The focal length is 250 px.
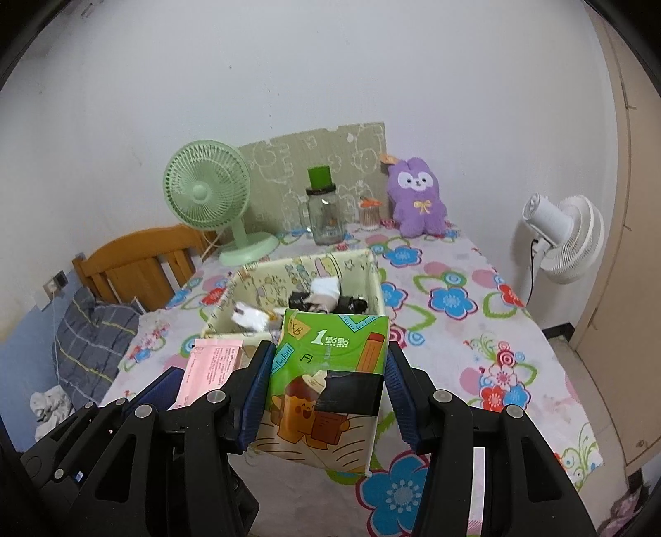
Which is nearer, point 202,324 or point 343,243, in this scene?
point 202,324

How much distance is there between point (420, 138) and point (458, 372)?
604 mm

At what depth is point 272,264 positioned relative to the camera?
36.1 centimetres

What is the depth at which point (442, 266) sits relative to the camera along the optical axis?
459 mm

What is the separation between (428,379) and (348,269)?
27.7 cm

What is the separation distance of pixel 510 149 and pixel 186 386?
902 millimetres

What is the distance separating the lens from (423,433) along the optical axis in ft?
0.211

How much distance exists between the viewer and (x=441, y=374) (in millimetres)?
267

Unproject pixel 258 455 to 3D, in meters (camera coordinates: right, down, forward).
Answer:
(-0.074, 0.182, 0.218)

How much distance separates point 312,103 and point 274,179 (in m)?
0.245

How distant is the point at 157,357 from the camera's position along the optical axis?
14.36 inches

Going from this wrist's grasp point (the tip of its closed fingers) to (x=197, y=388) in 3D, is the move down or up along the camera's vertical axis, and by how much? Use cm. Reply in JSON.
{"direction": "down", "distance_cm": 2.4}

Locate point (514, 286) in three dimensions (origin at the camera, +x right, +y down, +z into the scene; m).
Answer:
(0.734, 0.015, 0.808)

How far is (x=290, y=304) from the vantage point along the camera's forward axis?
0.324 metres

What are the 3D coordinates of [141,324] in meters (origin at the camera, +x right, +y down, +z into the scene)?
(-0.621, 0.136, 0.669)

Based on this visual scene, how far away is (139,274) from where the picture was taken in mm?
839

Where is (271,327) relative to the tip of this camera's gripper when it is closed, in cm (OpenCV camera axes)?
(-6.3, 1.1, 13.6)

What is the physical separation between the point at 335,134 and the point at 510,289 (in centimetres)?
55.8

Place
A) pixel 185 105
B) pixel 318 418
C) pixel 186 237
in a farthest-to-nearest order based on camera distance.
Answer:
pixel 186 237 → pixel 185 105 → pixel 318 418

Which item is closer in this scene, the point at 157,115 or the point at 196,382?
the point at 196,382

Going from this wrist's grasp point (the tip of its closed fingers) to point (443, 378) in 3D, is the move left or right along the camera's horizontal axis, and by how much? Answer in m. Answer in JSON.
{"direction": "right", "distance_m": 0.134}

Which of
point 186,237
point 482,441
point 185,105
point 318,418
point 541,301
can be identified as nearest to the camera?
point 482,441

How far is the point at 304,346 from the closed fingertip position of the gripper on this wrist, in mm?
26

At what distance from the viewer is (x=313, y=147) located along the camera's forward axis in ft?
2.043

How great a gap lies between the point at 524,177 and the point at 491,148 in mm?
165

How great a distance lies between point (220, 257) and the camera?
65.0cm

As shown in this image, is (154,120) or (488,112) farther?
(154,120)
